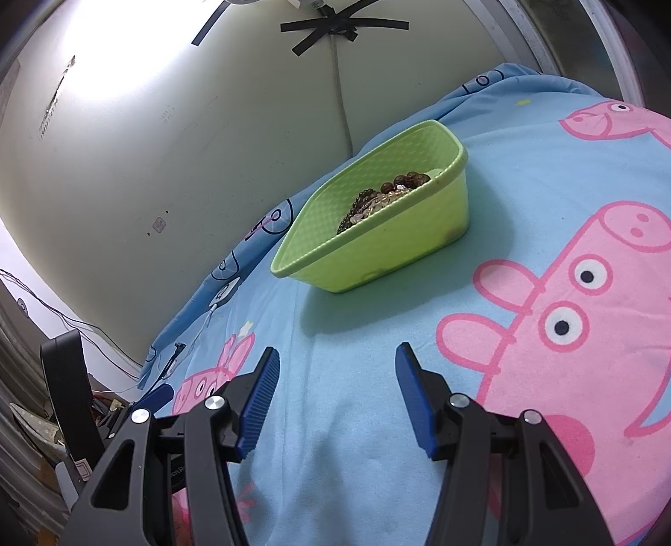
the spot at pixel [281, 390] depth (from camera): 18 cm.
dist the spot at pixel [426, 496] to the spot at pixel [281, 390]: 13 cm.
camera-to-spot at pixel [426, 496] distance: 7 cm.
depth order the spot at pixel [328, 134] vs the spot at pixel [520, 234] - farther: The spot at pixel [328, 134].
